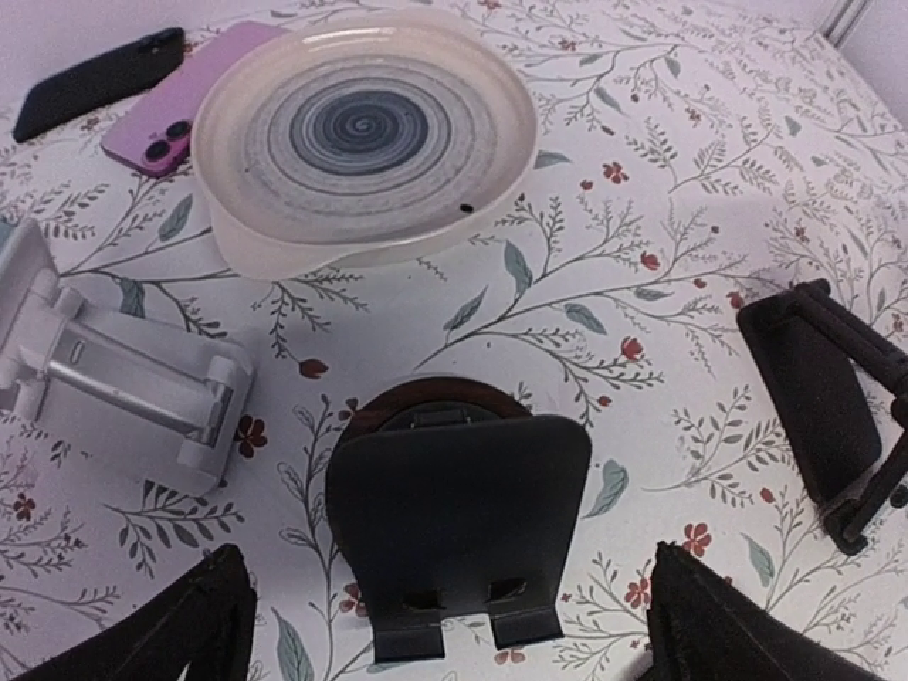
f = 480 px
To center the white phone stand @ (146, 396) on the tool axis, the gripper moves 10.8 cm to the left and 0.3 cm up.
Depth-wise, along the approach, the black phone stand @ (451, 504) lies in front of the fingers by 2.6 cm.
The gripper's remaining advance to be level with the white phone stand @ (146, 396) is 6.1 cm.
